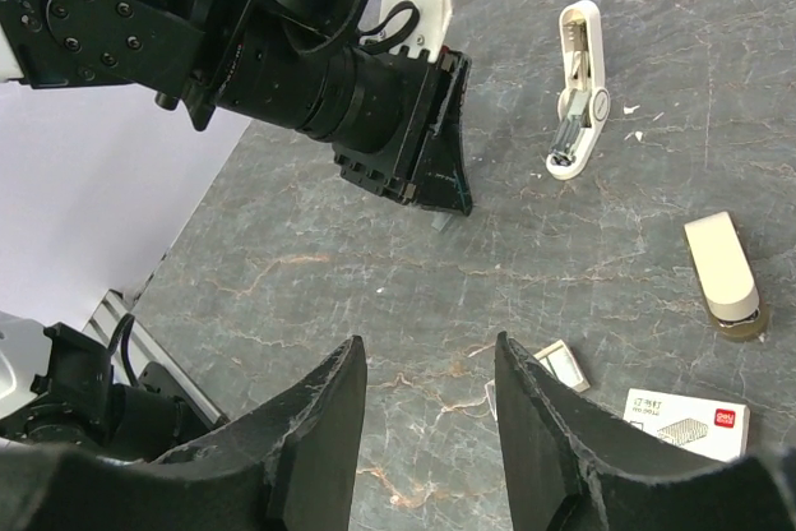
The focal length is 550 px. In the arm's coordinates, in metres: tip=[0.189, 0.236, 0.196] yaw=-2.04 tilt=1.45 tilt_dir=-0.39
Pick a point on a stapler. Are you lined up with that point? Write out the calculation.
Stapler: at (575, 95)
Spot straight below the gripper: (629, 476)
Error right in the picture ≈ 0.016 m, after correcting for the viewing angle (in raw pixels, the point is left of the landing spot)
Error up in the picture ≈ 0.248 m
Picture right, in the arm's axes = (cos(yaw), sin(yaw)) = (cos(-2.04), sin(-2.04)) = (-0.452, -0.892)
Picture up, in the arm's axes = (-sin(yaw), cos(yaw)) = (0.892, -0.452)
Move = error right · picture right + error up · picture up = 0.016 · (-0.452, -0.892) + 0.248 · (0.892, -0.452) = (0.214, -0.126) m
New position = tip + move = (0.189, 0.236) + (0.214, -0.126) = (0.403, 0.110) m
Length of the move = √(0.214² + (-0.126)²) = 0.248 m
Lined up (within 0.02 m)? 0.248 ≥ 0.02, so no
